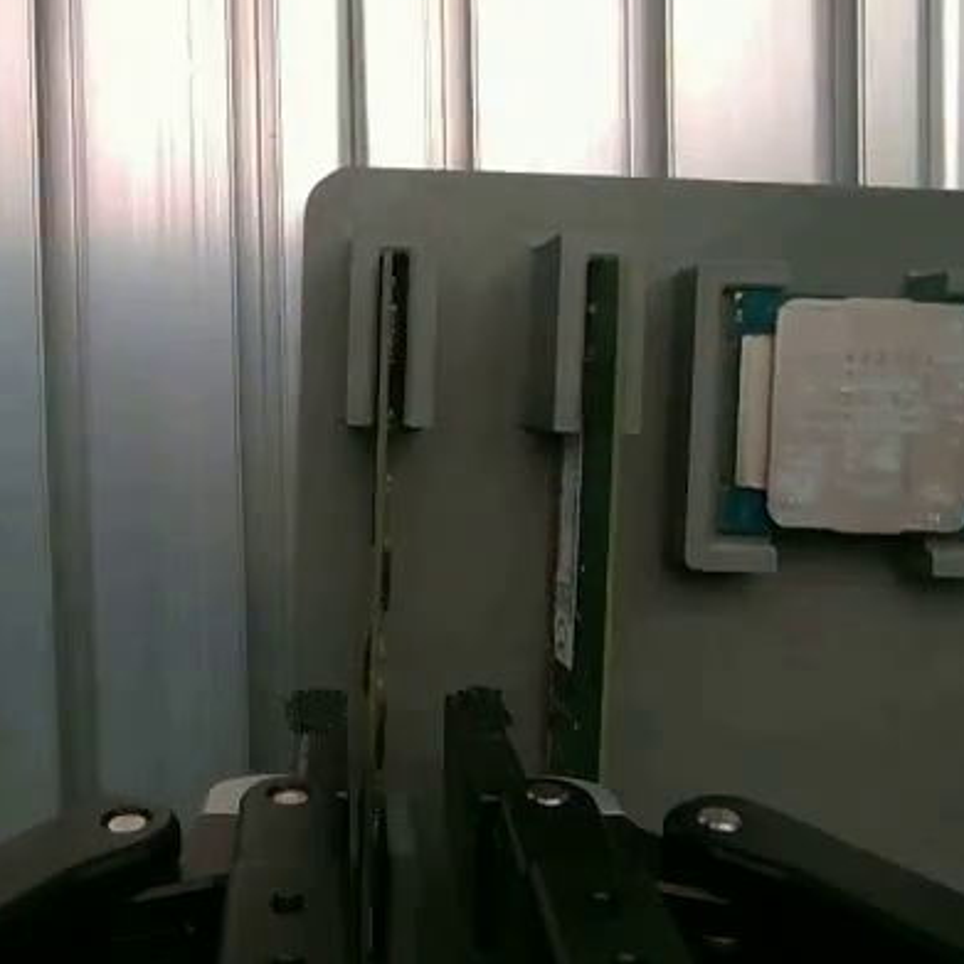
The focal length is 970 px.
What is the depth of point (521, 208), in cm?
19.1
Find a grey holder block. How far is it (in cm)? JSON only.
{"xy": [721, 738], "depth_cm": 19.3}
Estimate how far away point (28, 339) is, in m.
0.199
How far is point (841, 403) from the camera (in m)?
0.178
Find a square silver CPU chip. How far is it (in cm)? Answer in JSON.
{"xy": [866, 415], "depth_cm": 17.8}
